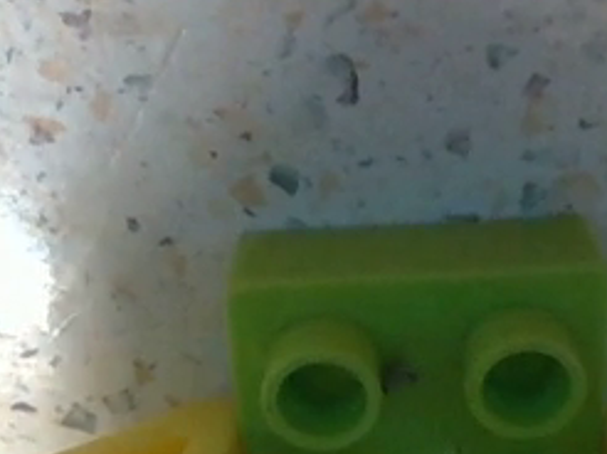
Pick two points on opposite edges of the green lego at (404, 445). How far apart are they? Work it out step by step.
Actual span ≈ 3.0 cm
Endpoints: (243, 445), (603, 445)
Span in pixels = 603 - 243 = 360 px
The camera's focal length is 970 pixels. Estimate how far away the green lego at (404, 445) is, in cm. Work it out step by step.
Depth = focal length × actual span / span in pixels = 970 × 3.0 / 360 = 8.1 cm
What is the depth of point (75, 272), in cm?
8.7
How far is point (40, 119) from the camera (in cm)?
8.2
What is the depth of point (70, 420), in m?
0.09
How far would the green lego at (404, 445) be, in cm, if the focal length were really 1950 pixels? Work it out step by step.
Depth = focal length × actual span / span in pixels = 1950 × 3.0 / 360 = 16.2 cm
